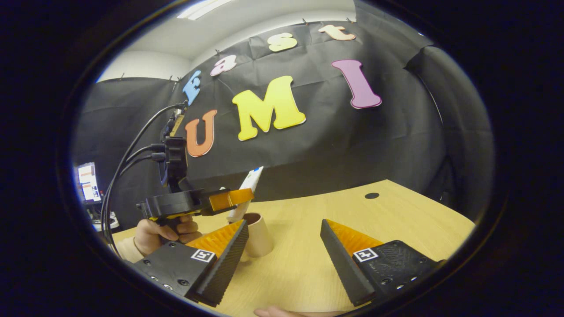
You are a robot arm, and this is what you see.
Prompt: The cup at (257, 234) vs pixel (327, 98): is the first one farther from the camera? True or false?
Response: false

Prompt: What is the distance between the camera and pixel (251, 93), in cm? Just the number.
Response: 63

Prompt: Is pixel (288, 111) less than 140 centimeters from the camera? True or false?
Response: true

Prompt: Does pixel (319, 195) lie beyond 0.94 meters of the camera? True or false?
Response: false

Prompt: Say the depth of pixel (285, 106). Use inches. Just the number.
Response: 22

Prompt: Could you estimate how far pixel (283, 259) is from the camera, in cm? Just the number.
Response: 22

